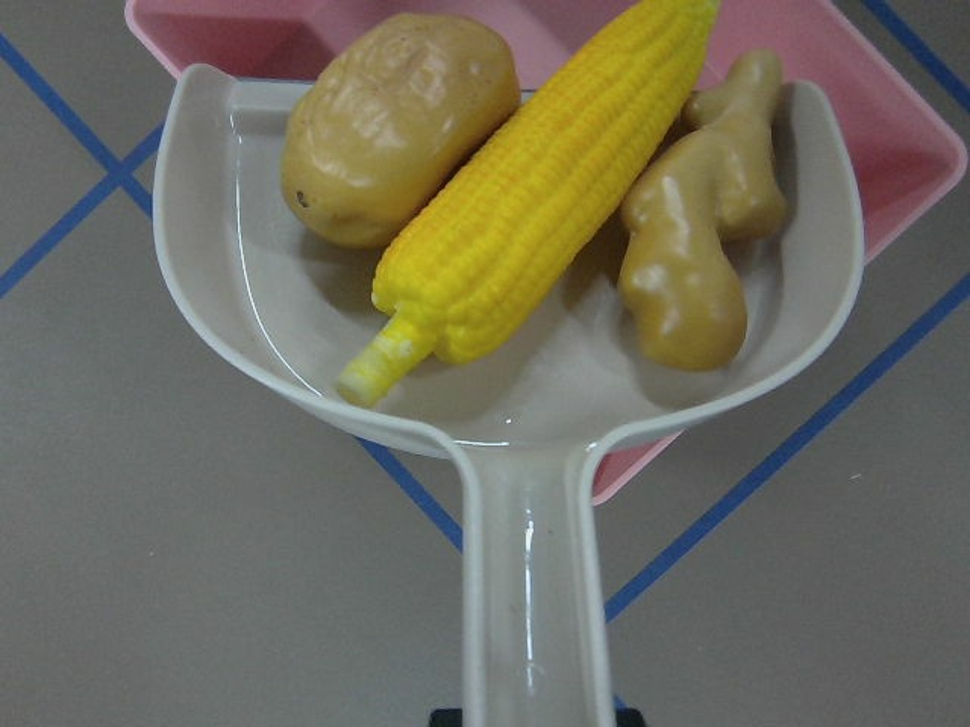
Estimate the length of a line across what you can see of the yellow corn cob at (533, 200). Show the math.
True size ≈ 4.3 cm
Endpoints: (481, 150), (583, 248)
Size in pixels = √((583 − 481)² + (248 − 150)²) = 141 px
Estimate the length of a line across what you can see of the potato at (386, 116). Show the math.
True size ≈ 5.0 cm
Endpoints: (330, 63), (449, 175)
Size in pixels = √((449 − 330)² + (175 − 63)²) = 163 px
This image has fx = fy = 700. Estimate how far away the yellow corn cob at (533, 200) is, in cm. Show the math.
Depth = focal length × true size / size in pixels = 700 × 4.3 / 141 = 21.3 cm
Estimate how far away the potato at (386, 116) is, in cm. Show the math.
Depth = focal length × true size / size in pixels = 700 × 5.0 / 163 = 21.5 cm
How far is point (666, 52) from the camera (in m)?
0.226
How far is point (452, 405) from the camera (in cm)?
22.0
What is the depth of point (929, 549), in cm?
40.7
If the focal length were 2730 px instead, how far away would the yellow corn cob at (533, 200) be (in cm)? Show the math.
Depth = focal length × true size / size in pixels = 2730 × 4.3 / 141 = 83.3 cm
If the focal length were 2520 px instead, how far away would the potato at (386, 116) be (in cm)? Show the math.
Depth = focal length × true size / size in pixels = 2520 × 5.0 / 163 = 77.3 cm
